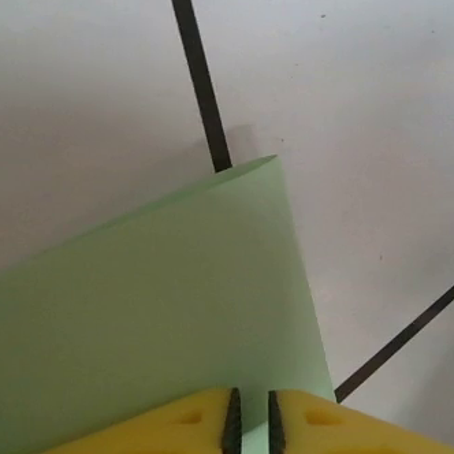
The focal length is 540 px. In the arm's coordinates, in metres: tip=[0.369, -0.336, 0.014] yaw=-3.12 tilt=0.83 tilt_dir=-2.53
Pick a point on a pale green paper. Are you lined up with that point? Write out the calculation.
Pale green paper: at (181, 298)
Where the gripper would land, going straight down: (242, 408)
Offset right in the picture ≈ -0.014 m
Offset up in the picture ≈ 0.021 m
Picture right, in the arm's axes = (cos(yaw), sin(yaw)) = (cos(-3.12), sin(-3.12)) = (-1.000, -0.022)
Picture up, in the arm's axes = (-sin(yaw), cos(yaw)) = (0.022, -1.000)
Move = offset right × picture right + offset up × picture up = -0.014 × (-1.000, -0.022) + 0.021 × (0.022, -1.000) = (0.014, -0.021) m
Goal = tip + move = (0.369, -0.336) + (0.014, -0.021) = (0.383, -0.357) m
Distance to move = √(0.014² + (-0.021)²) = 0.025 m
Lined up (within 0.02 m)? 0.025 ≥ 0.02, so no
